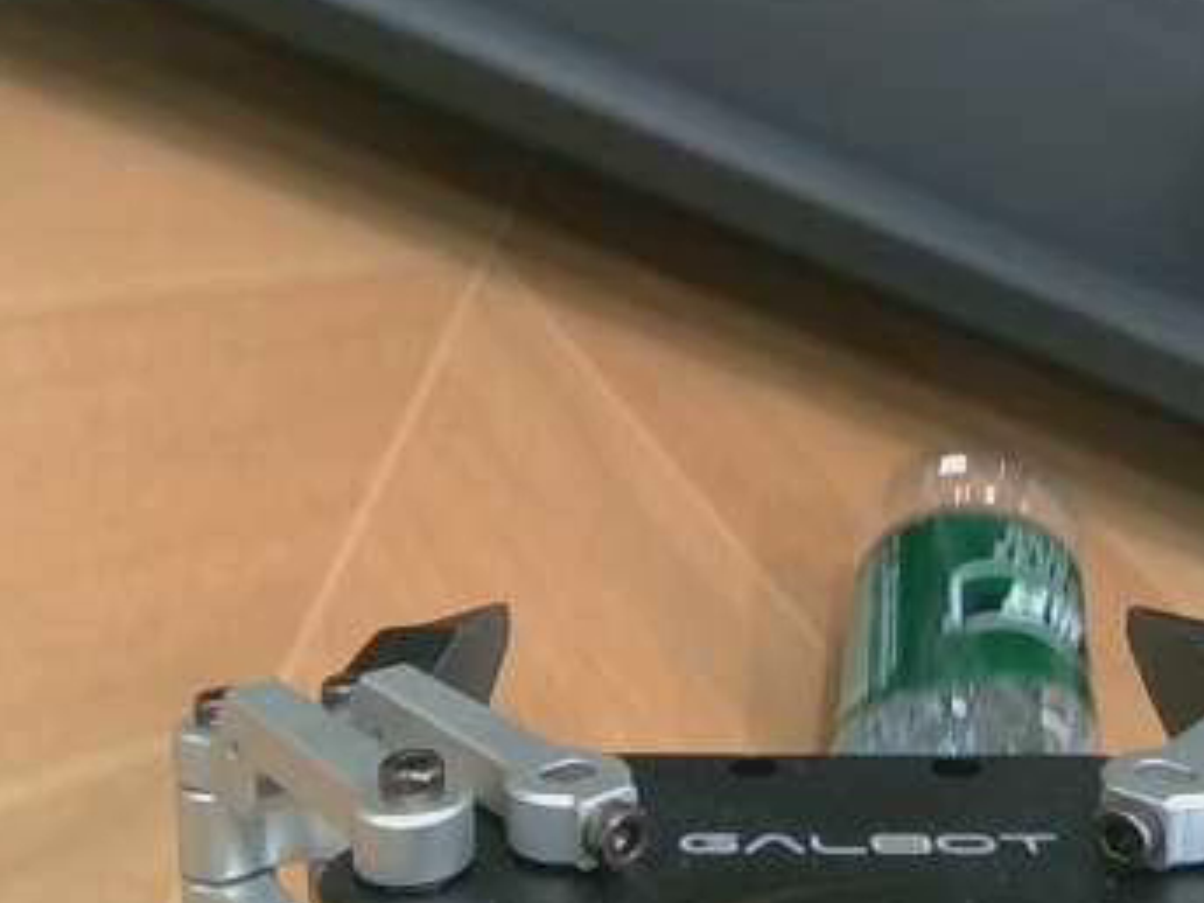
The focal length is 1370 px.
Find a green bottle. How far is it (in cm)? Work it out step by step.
Pixel: (971, 607)
Endpoints: (848, 628), (1086, 628)
Span in the image = 1086 - 848 = 238 px
Actual span ~ 5.6 cm
Depth = focal length * actual span / span in the image = 1370 * 5.6 / 238 = 32.2 cm
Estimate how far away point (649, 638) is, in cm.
34.4
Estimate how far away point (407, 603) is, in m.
0.323
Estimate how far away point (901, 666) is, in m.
0.304
